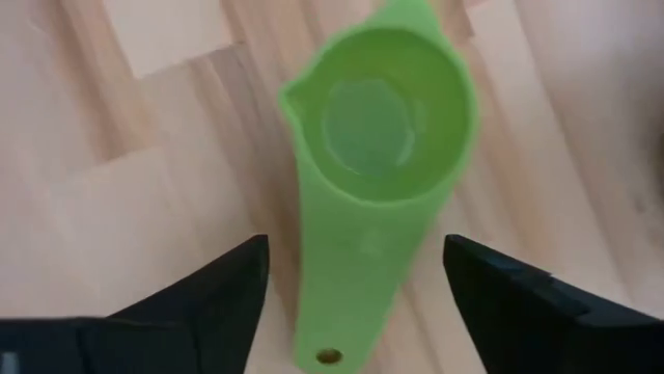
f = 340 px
The vertical component of the green measuring cup at (376, 131)'s offset from the gripper axis, in the wrist image, is 3.1 centimeters up.
The green measuring cup at (376, 131) lies ahead of the gripper tips, along the gripper axis, by 3.0 centimeters.
To be in line with the green measuring cup at (376, 131), the fingertips should slide 0.6 centimeters right.
